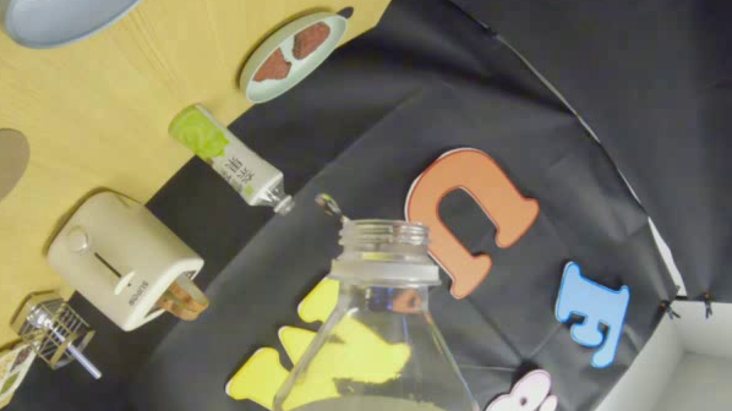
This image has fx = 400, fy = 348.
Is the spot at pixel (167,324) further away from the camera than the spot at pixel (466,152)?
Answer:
No
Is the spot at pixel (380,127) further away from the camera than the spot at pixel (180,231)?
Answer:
Yes
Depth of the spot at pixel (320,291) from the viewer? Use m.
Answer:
The camera is 0.773 m from the spot at pixel (320,291).
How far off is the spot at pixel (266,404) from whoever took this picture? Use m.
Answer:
0.721 m or so.
